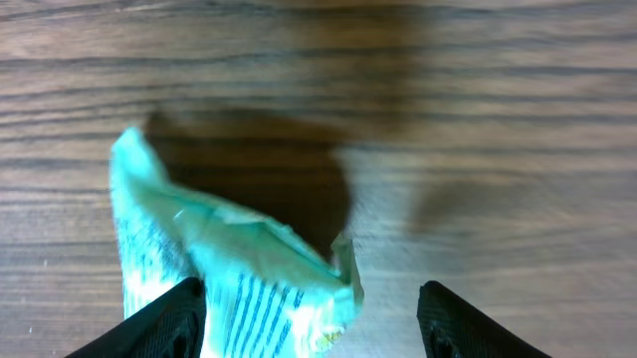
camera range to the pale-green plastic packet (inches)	4
